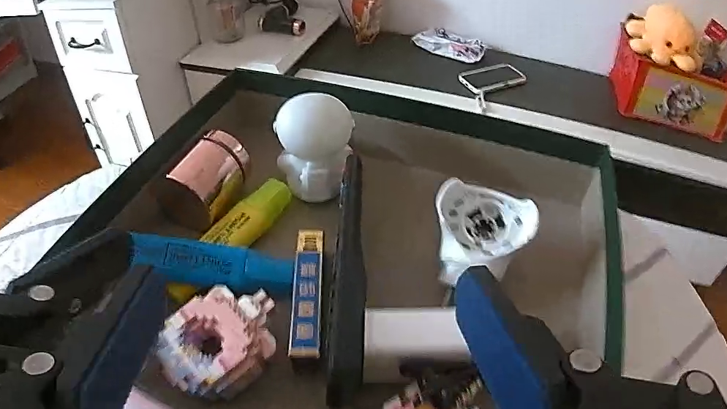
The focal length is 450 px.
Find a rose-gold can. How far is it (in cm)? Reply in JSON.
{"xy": [197, 193], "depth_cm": 26.2}
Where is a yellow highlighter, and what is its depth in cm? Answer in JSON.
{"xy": [257, 213], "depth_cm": 27.7}
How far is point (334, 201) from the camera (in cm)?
30.0
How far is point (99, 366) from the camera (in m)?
0.073
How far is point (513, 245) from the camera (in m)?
0.210
